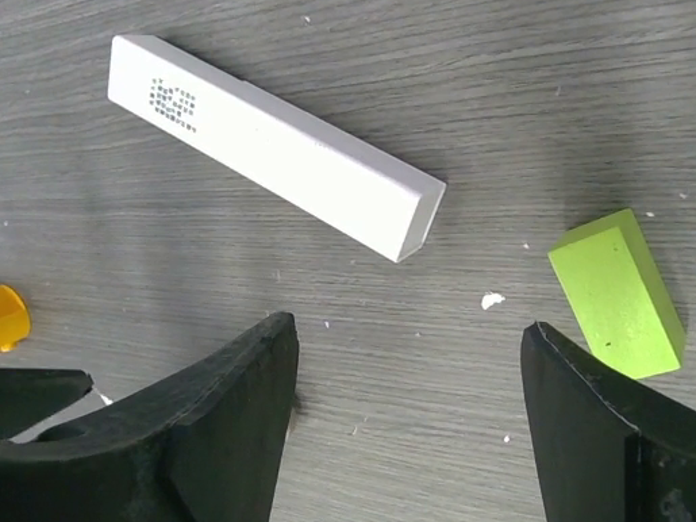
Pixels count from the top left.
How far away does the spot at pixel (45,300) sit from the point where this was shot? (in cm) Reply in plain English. The spot at pixel (45,300) sits 39.6 cm from the camera.
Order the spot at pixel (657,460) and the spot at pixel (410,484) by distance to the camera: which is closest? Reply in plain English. Of the two, the spot at pixel (657,460) and the spot at pixel (410,484), the one nearest the camera is the spot at pixel (657,460).
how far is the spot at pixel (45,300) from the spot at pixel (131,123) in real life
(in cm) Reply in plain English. The distance of the spot at pixel (131,123) from the spot at pixel (45,300) is about 15.7 cm.
